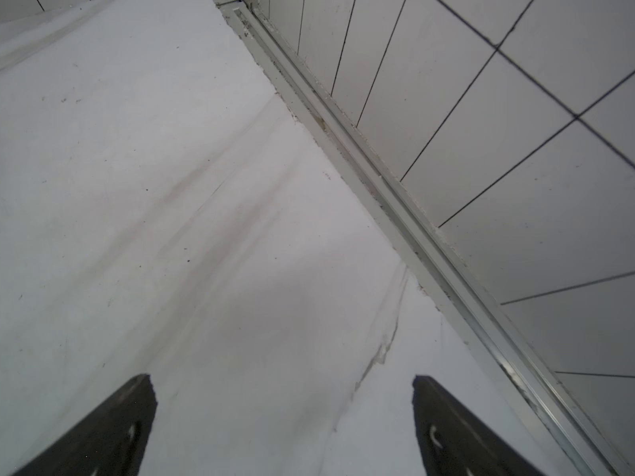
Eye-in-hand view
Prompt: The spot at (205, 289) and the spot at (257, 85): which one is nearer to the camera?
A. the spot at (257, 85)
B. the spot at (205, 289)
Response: B

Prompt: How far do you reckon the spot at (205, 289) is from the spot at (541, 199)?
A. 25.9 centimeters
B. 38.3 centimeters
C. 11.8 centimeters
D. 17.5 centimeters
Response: A

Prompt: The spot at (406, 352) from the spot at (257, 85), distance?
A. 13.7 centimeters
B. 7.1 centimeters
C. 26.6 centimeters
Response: C

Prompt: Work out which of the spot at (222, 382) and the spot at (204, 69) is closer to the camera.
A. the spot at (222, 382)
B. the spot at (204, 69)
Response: A

